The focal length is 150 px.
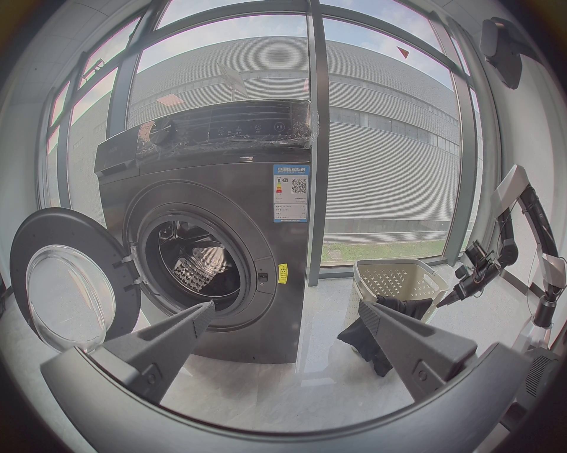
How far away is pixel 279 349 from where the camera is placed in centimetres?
44.6

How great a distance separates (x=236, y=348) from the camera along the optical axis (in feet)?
1.455

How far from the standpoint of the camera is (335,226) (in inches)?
39.25

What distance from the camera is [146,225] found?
12.03 inches

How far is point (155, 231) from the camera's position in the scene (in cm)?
35.3

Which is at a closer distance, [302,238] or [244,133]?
[244,133]

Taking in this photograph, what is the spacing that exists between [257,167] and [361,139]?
34.61 inches

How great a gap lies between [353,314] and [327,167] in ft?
2.347

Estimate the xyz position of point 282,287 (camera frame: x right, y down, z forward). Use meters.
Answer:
(-0.001, 0.146, 0.353)

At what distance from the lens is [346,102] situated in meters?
0.728

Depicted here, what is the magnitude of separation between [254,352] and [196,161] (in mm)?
617

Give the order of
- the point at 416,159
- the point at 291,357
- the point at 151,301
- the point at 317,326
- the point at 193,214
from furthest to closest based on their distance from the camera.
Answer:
the point at 416,159, the point at 317,326, the point at 291,357, the point at 151,301, the point at 193,214

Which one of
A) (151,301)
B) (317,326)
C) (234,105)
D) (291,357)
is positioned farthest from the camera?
(317,326)

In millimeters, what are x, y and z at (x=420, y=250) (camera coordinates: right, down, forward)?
(1251, 217, 1091)

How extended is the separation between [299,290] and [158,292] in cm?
44.2

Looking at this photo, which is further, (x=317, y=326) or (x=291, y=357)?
(x=317, y=326)

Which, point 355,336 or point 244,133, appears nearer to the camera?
point 244,133

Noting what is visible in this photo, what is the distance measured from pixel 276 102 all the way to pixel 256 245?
0.286m

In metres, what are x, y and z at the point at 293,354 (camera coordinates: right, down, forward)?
(0.040, 0.476, 0.465)

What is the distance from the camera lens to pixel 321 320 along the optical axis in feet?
2.342

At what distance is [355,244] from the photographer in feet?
3.433

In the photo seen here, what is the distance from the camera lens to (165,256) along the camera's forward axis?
1.435 ft

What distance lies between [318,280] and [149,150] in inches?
43.58
